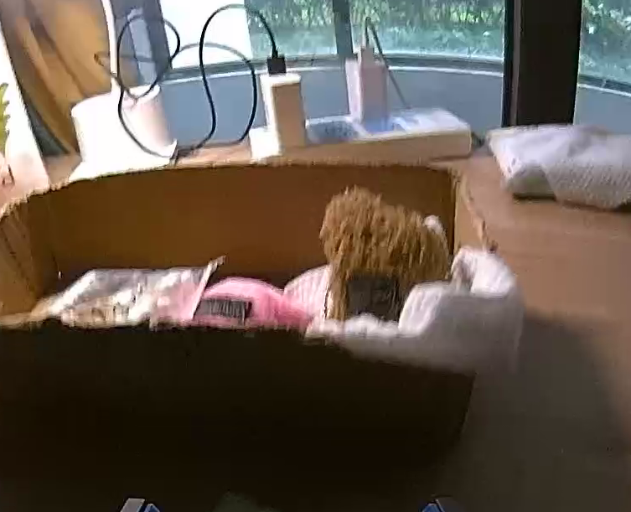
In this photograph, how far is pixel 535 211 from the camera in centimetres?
35.6

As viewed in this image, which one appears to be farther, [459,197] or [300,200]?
[300,200]

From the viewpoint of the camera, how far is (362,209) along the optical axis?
0.20 m

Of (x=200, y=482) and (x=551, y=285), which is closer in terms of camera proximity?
(x=200, y=482)

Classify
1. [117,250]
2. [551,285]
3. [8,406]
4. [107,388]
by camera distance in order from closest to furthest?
1. [107,388]
2. [8,406]
3. [551,285]
4. [117,250]

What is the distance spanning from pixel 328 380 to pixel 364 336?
27 mm

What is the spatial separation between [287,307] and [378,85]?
289mm

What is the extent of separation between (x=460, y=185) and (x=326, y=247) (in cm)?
8.1

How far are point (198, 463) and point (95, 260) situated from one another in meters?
0.18

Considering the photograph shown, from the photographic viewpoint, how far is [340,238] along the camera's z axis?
0.658 feet

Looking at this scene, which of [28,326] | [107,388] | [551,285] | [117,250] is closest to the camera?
[28,326]

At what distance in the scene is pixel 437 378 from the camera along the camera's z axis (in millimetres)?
162

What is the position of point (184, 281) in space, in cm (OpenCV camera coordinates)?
(-6.4, 1.1, 25.0)

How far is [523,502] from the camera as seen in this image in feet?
0.55

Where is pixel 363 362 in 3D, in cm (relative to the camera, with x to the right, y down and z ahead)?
(1.5, 3.3, 16.1)

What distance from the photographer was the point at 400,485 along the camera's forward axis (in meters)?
0.18

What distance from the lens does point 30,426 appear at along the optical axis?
215 mm

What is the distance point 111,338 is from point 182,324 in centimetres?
3.1

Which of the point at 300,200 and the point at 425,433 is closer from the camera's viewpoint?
the point at 425,433

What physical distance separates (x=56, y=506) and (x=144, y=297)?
0.10 meters

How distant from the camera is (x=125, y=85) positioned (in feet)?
1.57

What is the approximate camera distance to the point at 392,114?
0.48 meters

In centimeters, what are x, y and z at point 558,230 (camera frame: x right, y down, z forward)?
(16.8, -2.5, 33.2)
